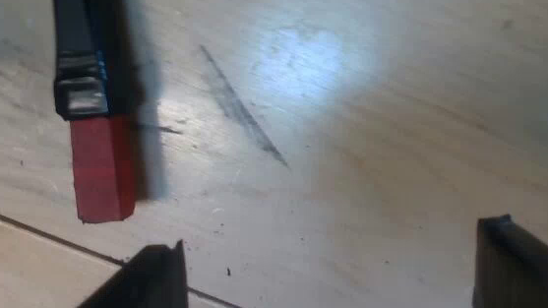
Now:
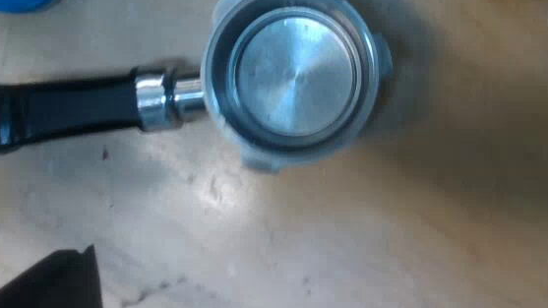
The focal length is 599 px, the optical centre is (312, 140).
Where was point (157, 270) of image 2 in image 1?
out of view
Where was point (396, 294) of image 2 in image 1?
[158, 35]
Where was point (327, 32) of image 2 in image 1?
out of view
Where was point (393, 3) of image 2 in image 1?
out of view
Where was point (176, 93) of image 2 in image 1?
out of view
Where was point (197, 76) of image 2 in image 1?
out of view
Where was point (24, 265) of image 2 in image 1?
out of view
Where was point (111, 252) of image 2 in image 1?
out of view
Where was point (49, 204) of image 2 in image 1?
out of view
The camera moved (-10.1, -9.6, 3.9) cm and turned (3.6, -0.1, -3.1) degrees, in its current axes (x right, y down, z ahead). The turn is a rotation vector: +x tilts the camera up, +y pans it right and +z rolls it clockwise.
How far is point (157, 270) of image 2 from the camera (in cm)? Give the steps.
Match in image 1: out of view, so can't triangulate
Depth: about 25.3 cm
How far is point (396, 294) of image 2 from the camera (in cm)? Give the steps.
Match in image 1: (158, 35)
Lens distortion: small
Without the rotation = (158, 35) rotated by (-3.6, 0.1, 3.1) degrees = (165, 65)
Parallax in x = 165 - 396 = -231 px
Pixels from centre = 165 - 312 = -147 px
Depth = (focal length * move right - pixels from centre * move ahead) / parallax = (599 * (-10.1) - (-147) * 3.9) / (-231) = (-6049.9 - (-573.3)) / (-231) = -5476.6 / (-231) = 23.7 cm
